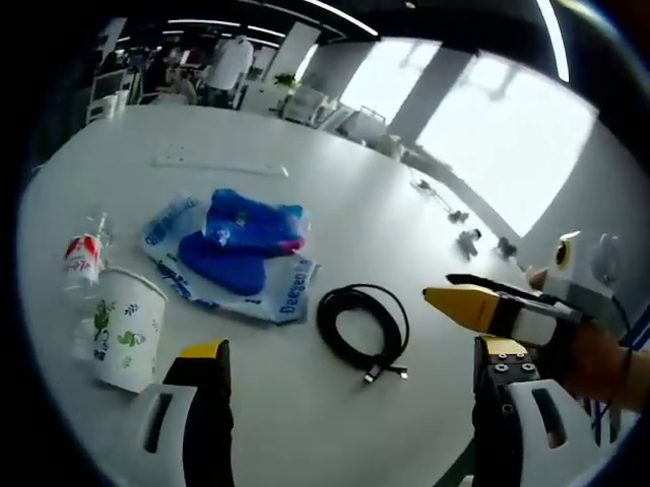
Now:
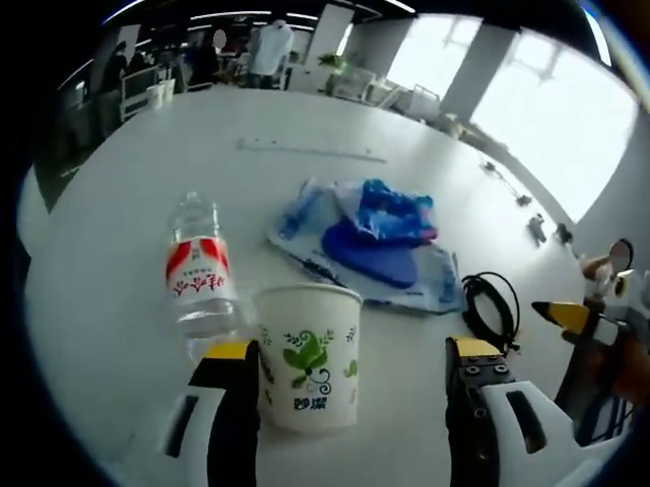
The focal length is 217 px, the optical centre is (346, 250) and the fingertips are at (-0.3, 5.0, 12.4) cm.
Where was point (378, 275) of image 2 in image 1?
[219, 280]
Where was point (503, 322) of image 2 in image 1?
[385, 340]
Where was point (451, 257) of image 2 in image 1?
[313, 267]
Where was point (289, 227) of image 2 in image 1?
[155, 233]
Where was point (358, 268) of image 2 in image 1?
[201, 272]
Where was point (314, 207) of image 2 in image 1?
[184, 217]
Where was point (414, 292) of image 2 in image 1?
[254, 300]
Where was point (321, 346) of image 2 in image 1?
[107, 312]
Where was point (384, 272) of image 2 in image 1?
[225, 278]
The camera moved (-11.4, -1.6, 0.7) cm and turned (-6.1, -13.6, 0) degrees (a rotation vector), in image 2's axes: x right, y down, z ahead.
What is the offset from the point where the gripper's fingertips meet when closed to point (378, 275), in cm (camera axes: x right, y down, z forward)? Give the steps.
Match in image 1: (219, 280)
Lens distortion: too large to triangulate
Depth ~ 21.3 cm
Right of the camera = (x - centre x) * depth / focal length = (378 - 346) * 21.3 / 217 = 3.1 cm
Down from the camera = (y - centre y) * depth / focal length = (275 - 250) * 21.3 / 217 = 2.5 cm
From the fingertips = (right, down, depth) - fingertips = (3.1, 2.5, 21.3) - (-0.3, 5.0, 12.4) = (3.4, -2.5, 8.9) cm
Would the fingertips close on that exact spot? no
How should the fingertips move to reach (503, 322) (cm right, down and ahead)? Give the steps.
Match in image 1: (385, 340)
Lens distortion: too large to triangulate
Depth ~ 23.0 cm
Right of the camera ~ 21.7 cm
Down from the camera ~ 9.9 cm
From the fingertips = (right, down, depth) - fingertips = (21.7, 9.9, 23.0) - (-0.3, 5.0, 12.4) = (22.0, 4.9, 10.6) cm
Would the fingertips close on that exact spot? no
